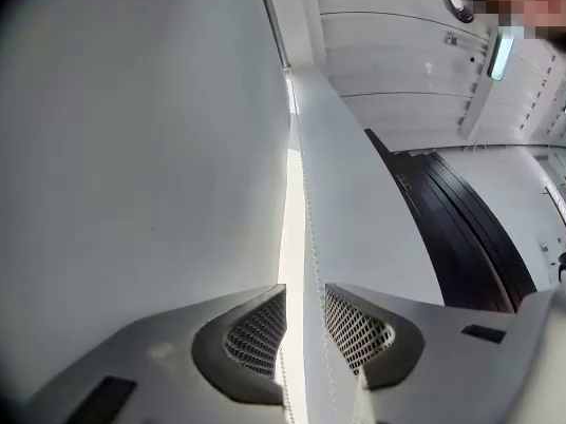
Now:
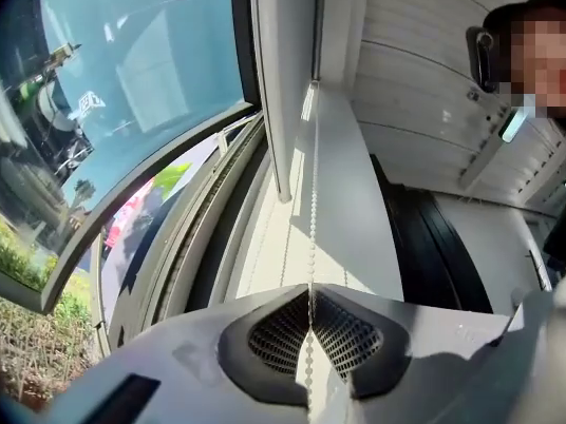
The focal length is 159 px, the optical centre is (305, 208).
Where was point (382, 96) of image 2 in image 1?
[359, 64]
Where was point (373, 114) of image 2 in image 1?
[354, 85]
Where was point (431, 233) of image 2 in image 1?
[445, 194]
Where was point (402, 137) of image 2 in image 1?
[391, 100]
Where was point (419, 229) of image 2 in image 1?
[434, 193]
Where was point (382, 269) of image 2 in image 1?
[409, 252]
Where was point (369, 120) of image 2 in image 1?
[352, 93]
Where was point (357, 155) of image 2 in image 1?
[352, 135]
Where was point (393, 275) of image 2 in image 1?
[421, 256]
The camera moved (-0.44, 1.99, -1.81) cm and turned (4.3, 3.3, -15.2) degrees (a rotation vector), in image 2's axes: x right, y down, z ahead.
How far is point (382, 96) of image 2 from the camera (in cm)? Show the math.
In image 1: (359, 64)
Lens distortion: too large to triangulate
Depth ≈ 114.3 cm
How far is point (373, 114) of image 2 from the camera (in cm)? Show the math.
In image 1: (354, 85)
Lens distortion: too large to triangulate
Depth ≈ 128.2 cm
